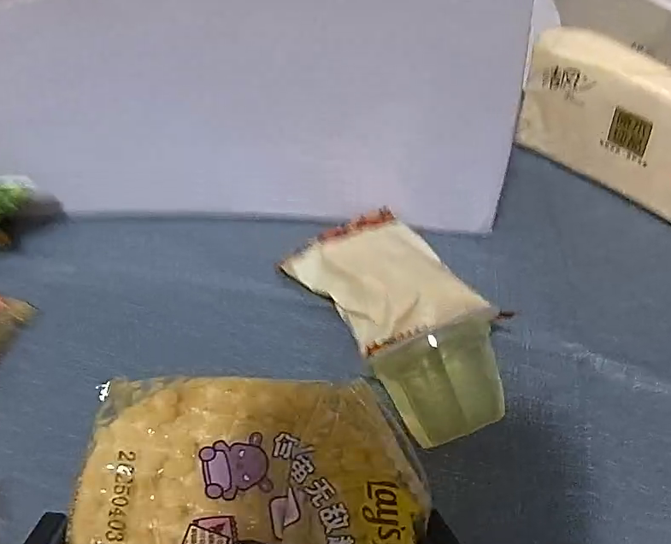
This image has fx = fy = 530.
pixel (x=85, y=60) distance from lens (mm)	184
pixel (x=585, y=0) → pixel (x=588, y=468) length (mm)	250
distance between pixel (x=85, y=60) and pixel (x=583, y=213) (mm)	246
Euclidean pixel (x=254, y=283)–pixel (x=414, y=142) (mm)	87
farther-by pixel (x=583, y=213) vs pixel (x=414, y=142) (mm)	52
